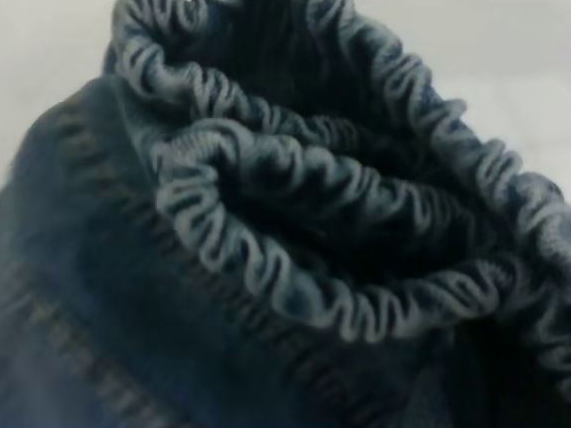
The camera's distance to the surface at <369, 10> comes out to 36.6cm.
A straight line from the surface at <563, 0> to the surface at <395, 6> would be 14.0cm long.
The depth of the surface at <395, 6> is 37.6cm.
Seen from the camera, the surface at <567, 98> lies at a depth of 39.9cm.
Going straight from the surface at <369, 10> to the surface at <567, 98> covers 14.4cm.
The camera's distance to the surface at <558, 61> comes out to 40.8cm.
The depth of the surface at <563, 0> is 43.1cm.
